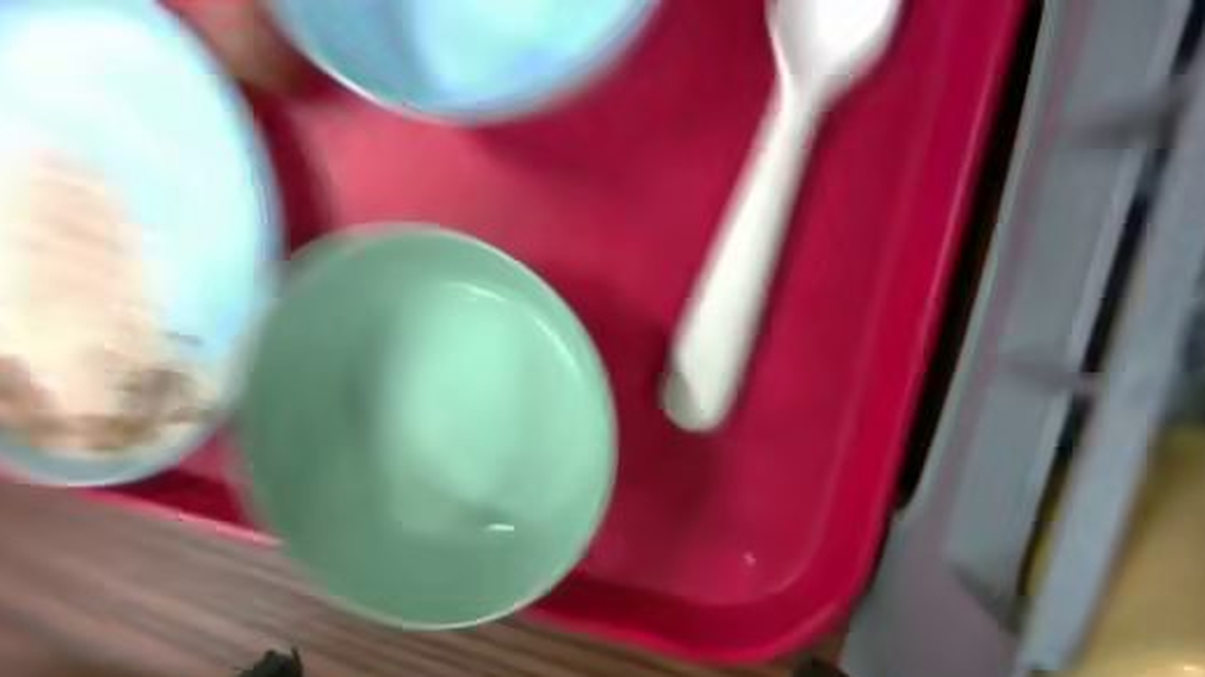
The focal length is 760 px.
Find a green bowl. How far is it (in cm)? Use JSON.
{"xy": [424, 419], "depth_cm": 26.7}
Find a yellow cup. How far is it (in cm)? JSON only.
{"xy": [1180, 675], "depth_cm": 12.9}
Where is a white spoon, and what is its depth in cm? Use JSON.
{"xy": [761, 198], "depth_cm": 22.8}
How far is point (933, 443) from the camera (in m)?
0.218
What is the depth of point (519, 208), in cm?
25.4
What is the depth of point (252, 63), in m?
0.266
